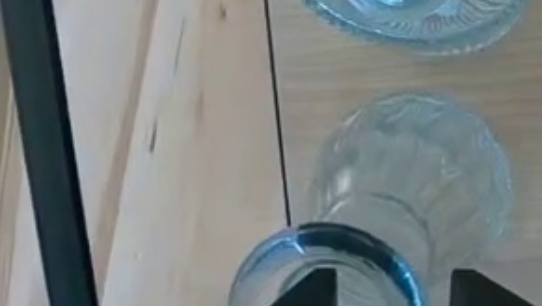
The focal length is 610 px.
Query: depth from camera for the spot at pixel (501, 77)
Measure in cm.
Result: 21.6
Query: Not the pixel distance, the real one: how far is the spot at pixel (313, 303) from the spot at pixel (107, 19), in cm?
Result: 26.2
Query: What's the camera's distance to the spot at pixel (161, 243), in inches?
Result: 12.7
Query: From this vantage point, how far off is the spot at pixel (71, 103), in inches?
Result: 13.0
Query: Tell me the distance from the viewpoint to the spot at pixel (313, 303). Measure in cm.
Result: 8.7
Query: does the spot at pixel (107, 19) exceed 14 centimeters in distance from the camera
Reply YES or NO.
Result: YES.
